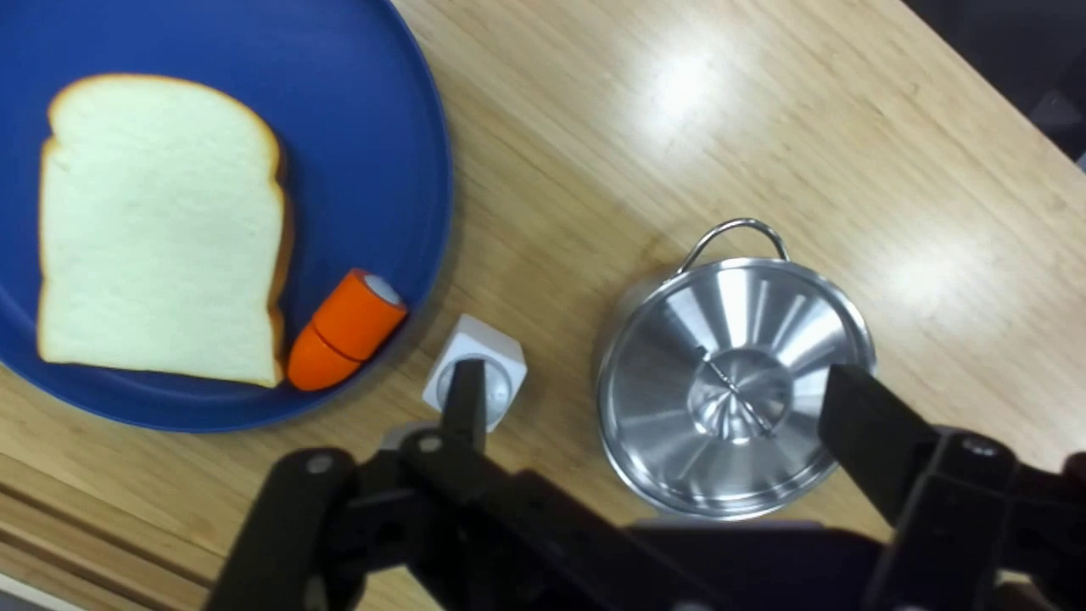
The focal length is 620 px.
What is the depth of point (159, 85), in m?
0.27
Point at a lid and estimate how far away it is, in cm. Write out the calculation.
Position in the image: (730, 344)
Edges: (638, 492), (832, 284)
Apparent size = √((832 - 638)² + (492 - 284)²) = 284 px
Actual size ≈ 12.6 cm
Depth = focal length × actual size / apparent size = 620 × 12.6 / 284 = 27.5 cm
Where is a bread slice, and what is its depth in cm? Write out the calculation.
Position in the image: (164, 202)
Edges: (155, 370), (173, 78)
Apparent size = √((173 - 155)² + (370 - 78)²) = 293 px
Actual size ≈ 13.3 cm
Depth = focal length × actual size / apparent size = 620 × 13.3 / 293 = 28.1 cm
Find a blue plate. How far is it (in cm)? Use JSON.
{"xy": [318, 60], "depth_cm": 29.1}
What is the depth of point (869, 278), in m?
0.33
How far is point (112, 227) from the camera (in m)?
0.28
